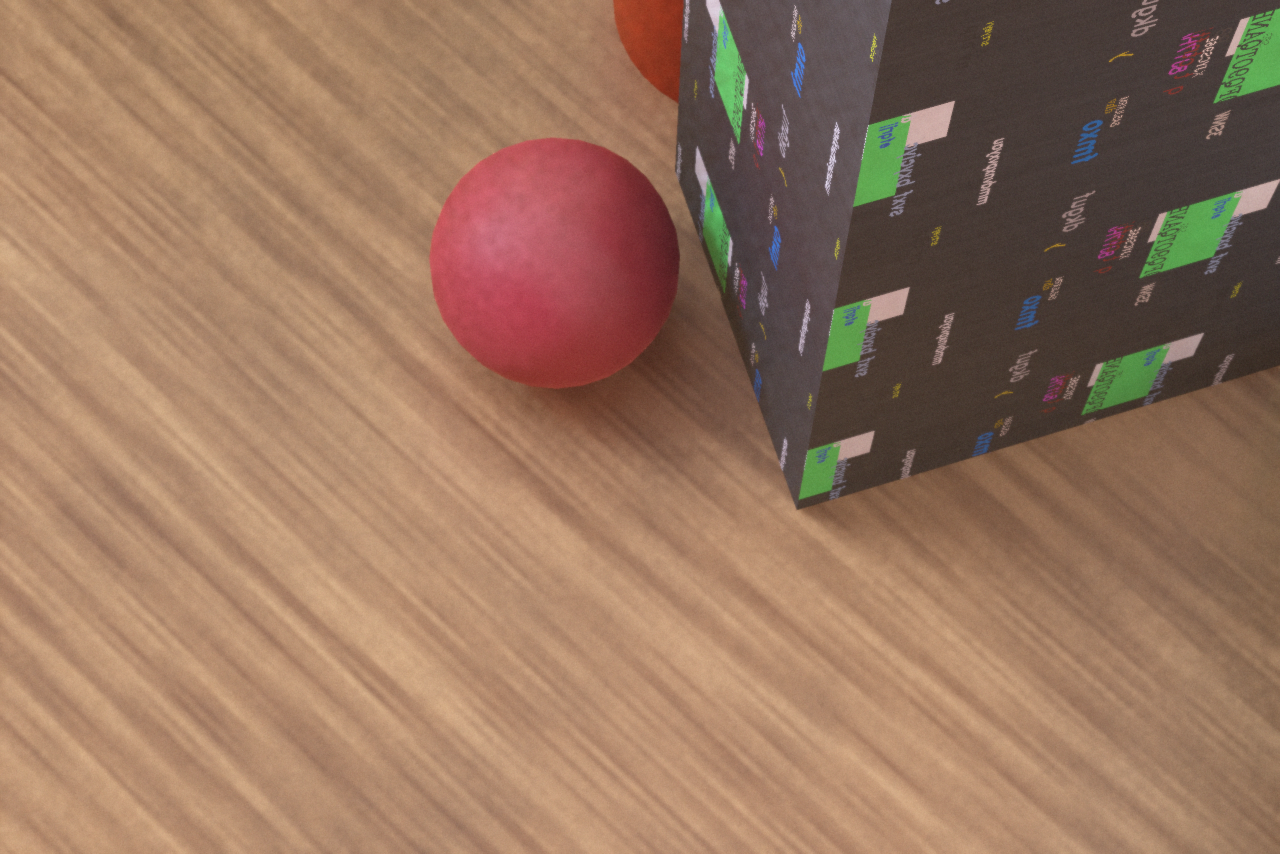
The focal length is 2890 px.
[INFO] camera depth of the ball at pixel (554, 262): 0.440 metres
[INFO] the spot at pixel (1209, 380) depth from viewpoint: 0.471 metres
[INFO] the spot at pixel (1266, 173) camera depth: 0.394 metres
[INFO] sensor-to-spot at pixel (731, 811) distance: 0.448 metres
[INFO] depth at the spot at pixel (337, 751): 0.451 metres
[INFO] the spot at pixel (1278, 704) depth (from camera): 0.456 metres
